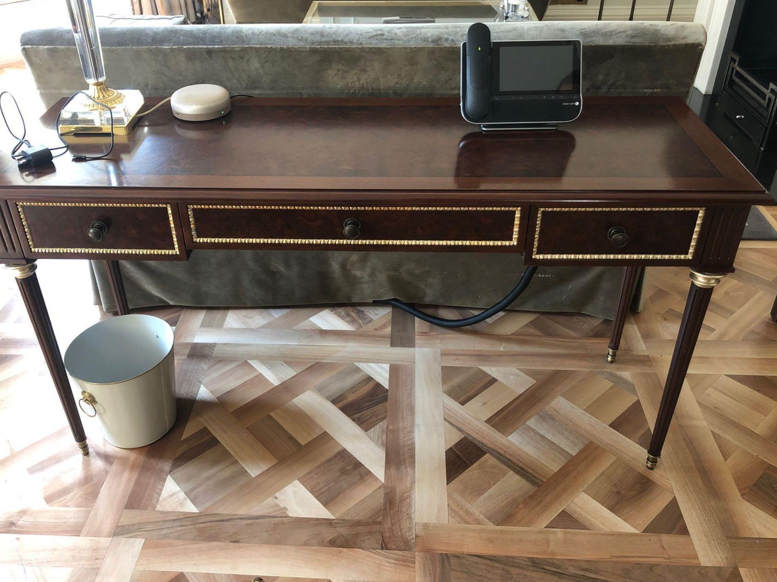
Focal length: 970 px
Query: How much length does the brass lamp base plate @ 101,116 have? Roughly is fine. Write numbers in words.
Result: Eighteen centimetres
Query: depth of the brass lamp base plate @ 101,116
Roughly is fine. Write numbers in words.
Result: Two hundred two centimetres
Query: Can I get the width of the black desk phone? Roughly is fine. Write numbers in words.
Result: Twenty-four centimetres
Query: the cream waste bin broader than 9 centimetres
Yes or no?
Result: Yes
